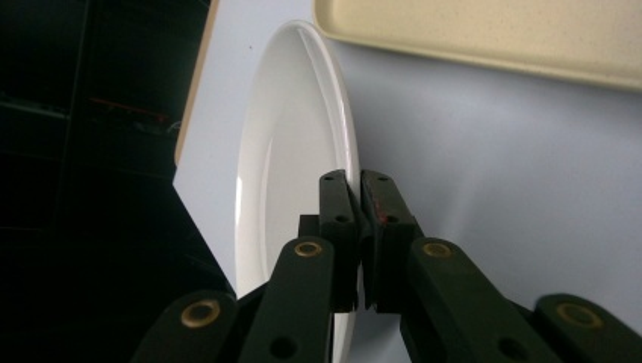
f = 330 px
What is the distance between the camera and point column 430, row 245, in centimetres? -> 7 cm.
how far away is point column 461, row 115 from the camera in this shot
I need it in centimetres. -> 15 cm.
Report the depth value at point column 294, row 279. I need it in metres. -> 0.06 m.
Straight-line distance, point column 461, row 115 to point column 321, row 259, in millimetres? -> 109 mm.
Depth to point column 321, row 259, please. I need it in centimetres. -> 7 cm.
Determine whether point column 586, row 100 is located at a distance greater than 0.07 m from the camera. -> Yes.
